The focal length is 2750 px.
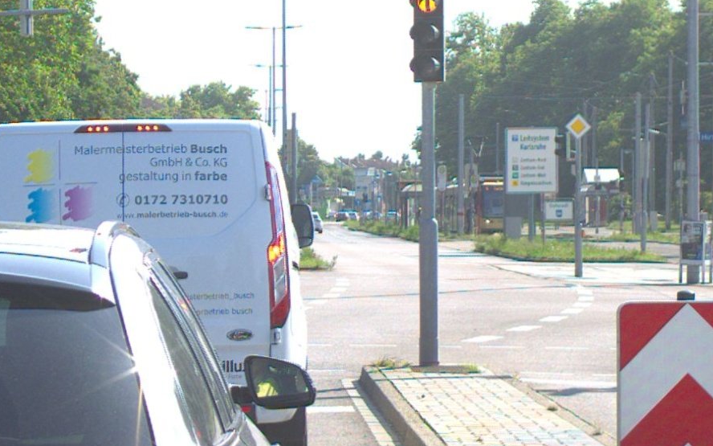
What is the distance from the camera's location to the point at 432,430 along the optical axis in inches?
673

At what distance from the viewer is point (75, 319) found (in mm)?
4896

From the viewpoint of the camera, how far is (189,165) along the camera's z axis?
14734 mm

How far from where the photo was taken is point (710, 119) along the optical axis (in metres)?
56.4

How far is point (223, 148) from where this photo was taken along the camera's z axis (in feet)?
48.5

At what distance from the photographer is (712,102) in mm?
55594

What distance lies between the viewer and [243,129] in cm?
1481

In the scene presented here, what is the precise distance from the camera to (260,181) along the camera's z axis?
14.8 meters
